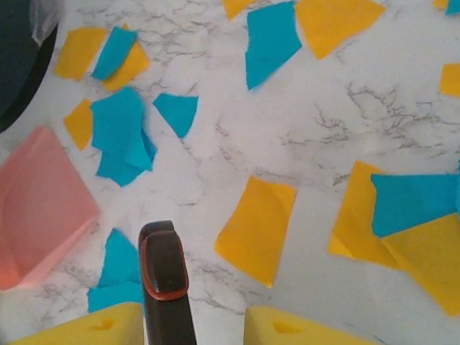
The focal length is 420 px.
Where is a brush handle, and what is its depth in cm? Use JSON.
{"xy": [162, 288], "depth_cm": 15.2}
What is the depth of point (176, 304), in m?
0.15
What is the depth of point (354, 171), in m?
0.27
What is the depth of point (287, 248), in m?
0.28
